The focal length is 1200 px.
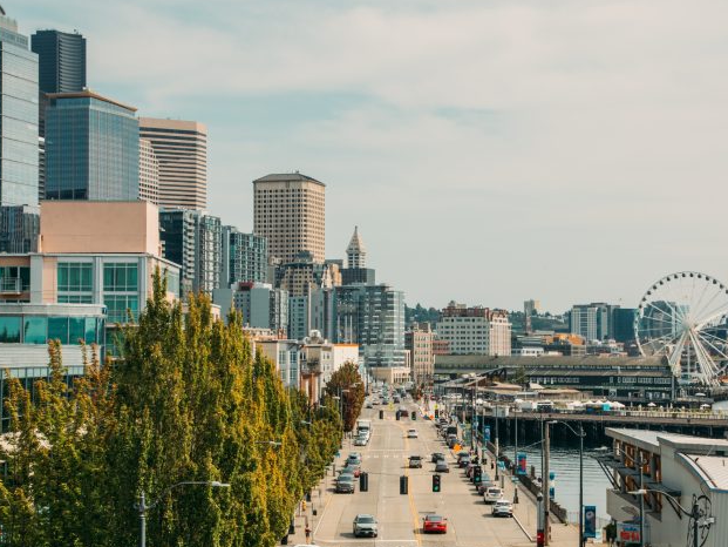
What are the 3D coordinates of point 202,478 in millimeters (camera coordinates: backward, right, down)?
(-30119, -4018, 5100)

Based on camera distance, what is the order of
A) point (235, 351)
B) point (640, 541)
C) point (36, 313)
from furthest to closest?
point (36, 313) → point (640, 541) → point (235, 351)

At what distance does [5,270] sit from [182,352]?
48.6 meters

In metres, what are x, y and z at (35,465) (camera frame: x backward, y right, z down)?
(-30.77, -8.27, 4.84)

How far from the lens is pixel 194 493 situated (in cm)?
2988

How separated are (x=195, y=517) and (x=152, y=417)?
9.09ft

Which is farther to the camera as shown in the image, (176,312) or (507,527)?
(507,527)

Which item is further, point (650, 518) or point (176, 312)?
point (650, 518)

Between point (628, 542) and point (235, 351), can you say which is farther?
point (628, 542)

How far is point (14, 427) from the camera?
32686 millimetres

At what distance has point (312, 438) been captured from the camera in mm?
79016

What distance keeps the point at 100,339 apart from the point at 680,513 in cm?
3799

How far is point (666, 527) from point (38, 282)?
44161 millimetres

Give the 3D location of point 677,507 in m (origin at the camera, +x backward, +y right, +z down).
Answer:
(-48.90, 12.97, 9.70)

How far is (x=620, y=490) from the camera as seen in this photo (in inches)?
2424

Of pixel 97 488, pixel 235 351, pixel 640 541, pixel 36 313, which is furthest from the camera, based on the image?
pixel 36 313

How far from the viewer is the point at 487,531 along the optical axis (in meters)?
74.4

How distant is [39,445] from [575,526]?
53.7 meters

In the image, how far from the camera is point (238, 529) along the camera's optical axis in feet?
102

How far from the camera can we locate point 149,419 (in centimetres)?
3004

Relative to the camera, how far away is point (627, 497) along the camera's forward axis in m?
59.5

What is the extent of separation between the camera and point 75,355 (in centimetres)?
6026

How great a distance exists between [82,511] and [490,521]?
173 feet
